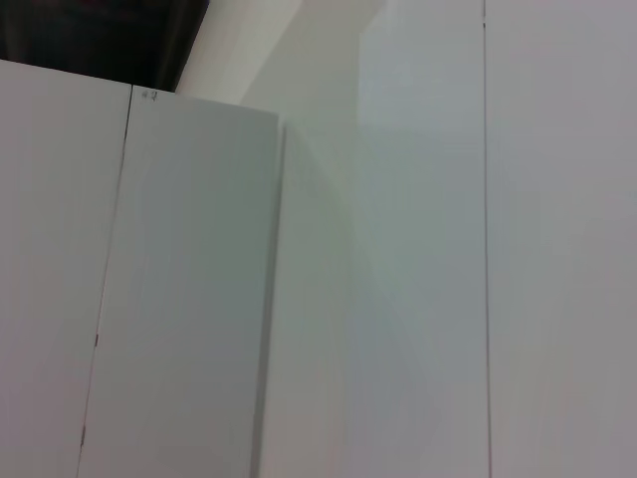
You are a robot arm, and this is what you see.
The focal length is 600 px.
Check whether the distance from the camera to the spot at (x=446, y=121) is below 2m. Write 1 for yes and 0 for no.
1
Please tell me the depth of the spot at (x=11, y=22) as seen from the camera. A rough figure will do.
3.9m
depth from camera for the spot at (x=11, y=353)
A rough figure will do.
1.3m
